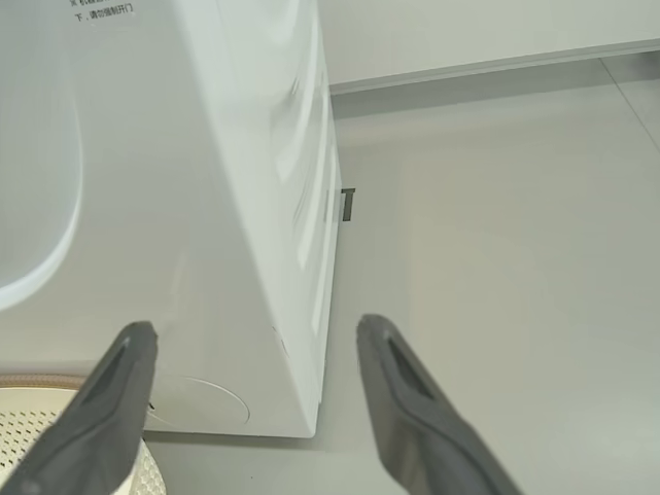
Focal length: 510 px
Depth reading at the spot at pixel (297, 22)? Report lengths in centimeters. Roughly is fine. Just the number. 45
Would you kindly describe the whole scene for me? A large white appliance with a rounded front and ridged side panel stands on a smooth grey floor. Part of a cream perforated basket is visible at the lower left, and a pale surface runs along the top right. Two grey gripper fingers reach in from the bottom edge.
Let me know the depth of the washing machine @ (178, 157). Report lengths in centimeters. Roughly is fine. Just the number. 26
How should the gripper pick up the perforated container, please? Gently, by its rim.
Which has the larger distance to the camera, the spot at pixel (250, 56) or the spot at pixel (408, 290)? spot at pixel (408, 290)
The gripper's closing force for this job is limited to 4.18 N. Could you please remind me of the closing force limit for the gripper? It is 4.18 N.
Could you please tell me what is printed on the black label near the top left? The label near the top left is not black; it is pale with dark Chinese characters on it.
